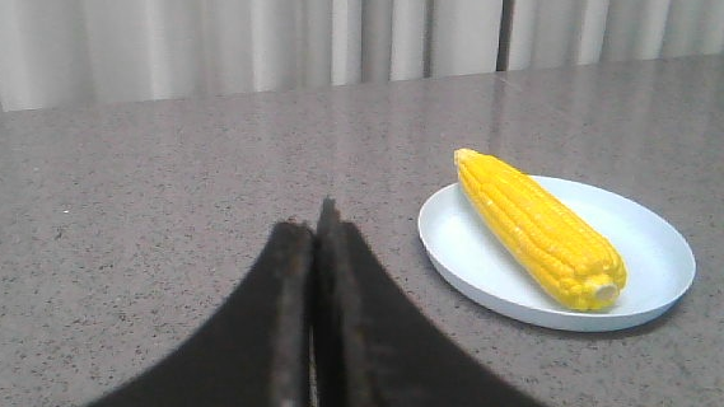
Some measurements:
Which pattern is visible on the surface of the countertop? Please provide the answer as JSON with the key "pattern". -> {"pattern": "speckled"}
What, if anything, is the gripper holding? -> Nothing at all
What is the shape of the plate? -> The plate is round.
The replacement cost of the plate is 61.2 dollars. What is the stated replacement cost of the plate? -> The stated replacement cost of the plate is 61.2 dollars.
How far should the jaws open to grab the corn @ [540, 225]? Round it. Spell it out. -> two inches
